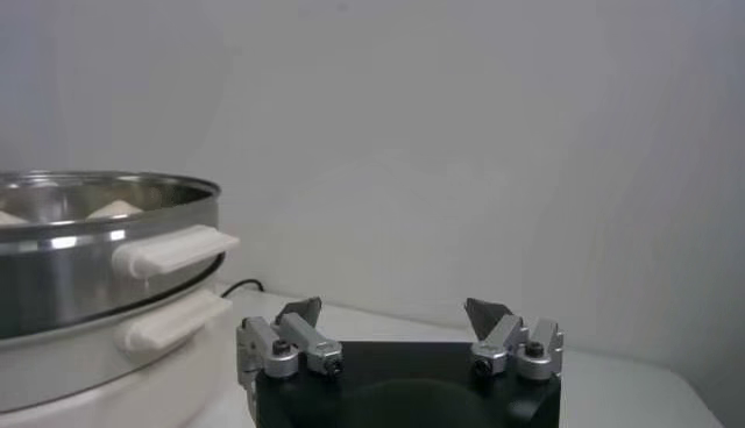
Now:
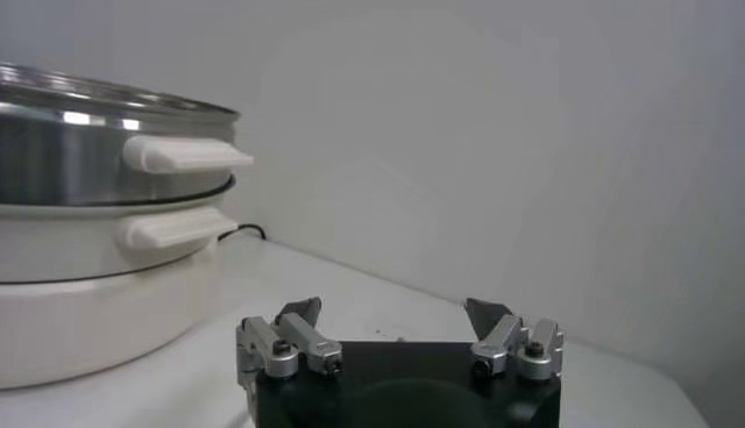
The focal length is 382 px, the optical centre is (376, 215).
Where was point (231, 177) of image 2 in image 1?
[220, 255]
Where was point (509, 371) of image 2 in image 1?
on the gripper
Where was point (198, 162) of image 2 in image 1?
[185, 260]
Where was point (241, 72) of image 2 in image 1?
[217, 133]
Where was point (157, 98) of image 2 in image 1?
[138, 178]
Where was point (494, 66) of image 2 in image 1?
[459, 99]
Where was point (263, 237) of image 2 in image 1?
[261, 290]
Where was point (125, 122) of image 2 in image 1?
[110, 234]
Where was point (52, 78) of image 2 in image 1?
[34, 177]
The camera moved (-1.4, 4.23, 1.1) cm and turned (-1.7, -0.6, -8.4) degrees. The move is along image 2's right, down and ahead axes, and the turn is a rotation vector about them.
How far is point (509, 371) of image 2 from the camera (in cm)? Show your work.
In image 1: it moves with the camera, so can't triangulate
Depth by eye: about 15.0 cm
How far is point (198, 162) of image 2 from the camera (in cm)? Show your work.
In image 1: (185, 260)
Lens distortion: small
With the camera's turn undone = (185, 260) rotated by (1.7, 0.6, 8.4) degrees = (187, 221)
Disparity in y = 221 - 162 = 59 px
Pixels from centre = 221 - 215 = 6 px
Depth = (focal length * move down - pixels from centre * move ahead) / disparity = (382 * 4.23 - 6 * 1.1) / 59 = (1615.86 - 6.6) / 59 = 1609.26 / 59 = 27.3 cm
